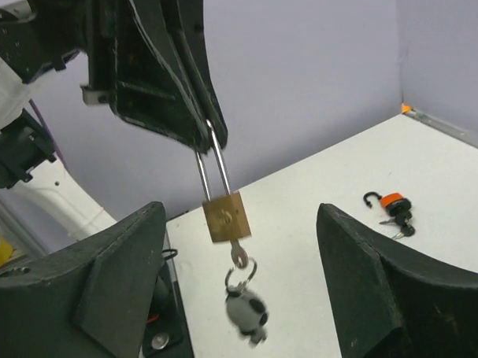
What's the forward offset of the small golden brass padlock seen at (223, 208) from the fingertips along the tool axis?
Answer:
2.3 cm.
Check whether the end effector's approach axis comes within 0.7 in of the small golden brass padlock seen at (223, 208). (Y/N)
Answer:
N.
